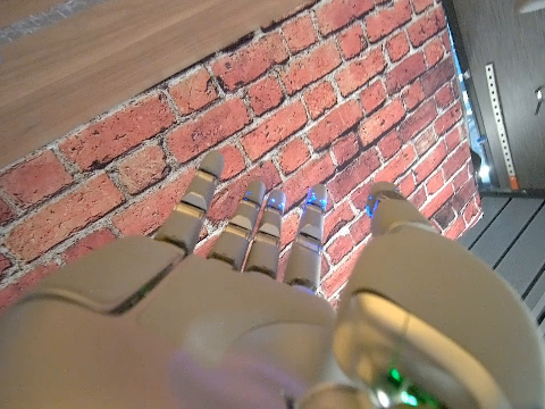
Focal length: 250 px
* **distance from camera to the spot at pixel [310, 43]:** 604 millimetres
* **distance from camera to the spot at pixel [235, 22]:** 449 millimetres
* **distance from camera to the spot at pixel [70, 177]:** 448 millimetres
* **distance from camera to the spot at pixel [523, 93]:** 1526 millimetres
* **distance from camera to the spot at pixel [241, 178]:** 558 millimetres
